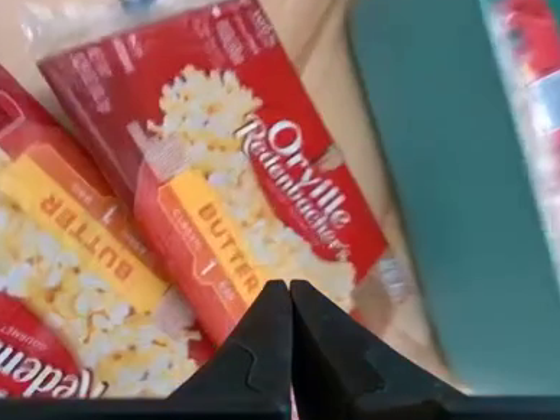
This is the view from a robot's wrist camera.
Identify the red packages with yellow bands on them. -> Orville Redenbacher's butter popcorn
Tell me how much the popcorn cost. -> Can't tell from the photo
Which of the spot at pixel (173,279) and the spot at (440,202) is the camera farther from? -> spot at (440,202)
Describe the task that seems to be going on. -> A gripper seems to be reaching to pick up a package of popcorn.
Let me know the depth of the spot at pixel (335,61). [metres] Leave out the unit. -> 0.243
